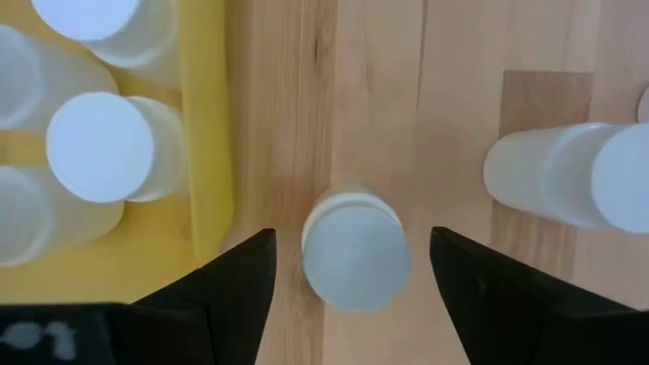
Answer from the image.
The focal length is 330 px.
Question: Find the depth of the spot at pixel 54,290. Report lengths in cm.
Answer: Depth: 18.2 cm.

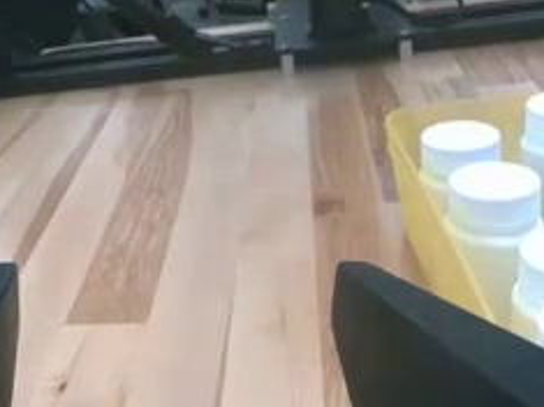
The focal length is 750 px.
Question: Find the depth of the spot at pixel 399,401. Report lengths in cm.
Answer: Depth: 9.3 cm.

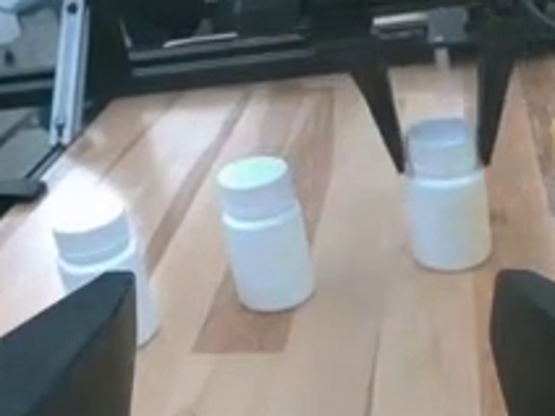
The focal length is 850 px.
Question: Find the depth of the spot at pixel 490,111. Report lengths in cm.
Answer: Depth: 41.1 cm.

